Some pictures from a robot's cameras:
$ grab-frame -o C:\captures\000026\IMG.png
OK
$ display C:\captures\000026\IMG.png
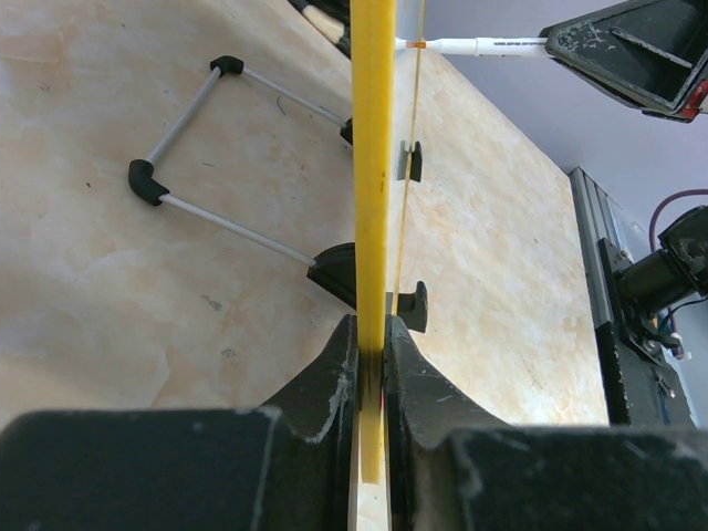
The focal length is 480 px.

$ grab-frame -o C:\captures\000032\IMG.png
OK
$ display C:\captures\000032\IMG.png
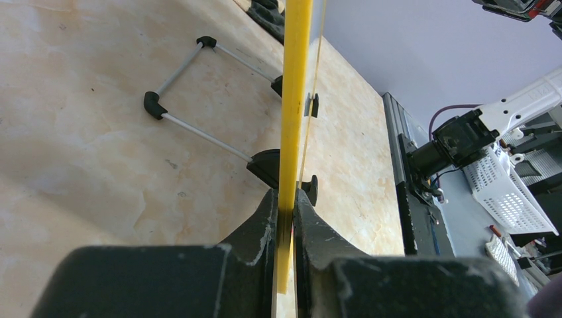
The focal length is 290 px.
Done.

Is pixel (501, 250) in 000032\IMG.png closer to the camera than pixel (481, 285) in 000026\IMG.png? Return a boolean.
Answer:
false
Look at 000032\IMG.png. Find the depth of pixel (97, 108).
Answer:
20.3 cm
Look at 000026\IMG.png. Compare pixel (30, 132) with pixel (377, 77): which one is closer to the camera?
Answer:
pixel (377, 77)
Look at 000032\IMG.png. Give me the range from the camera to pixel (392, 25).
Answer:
73.4 cm
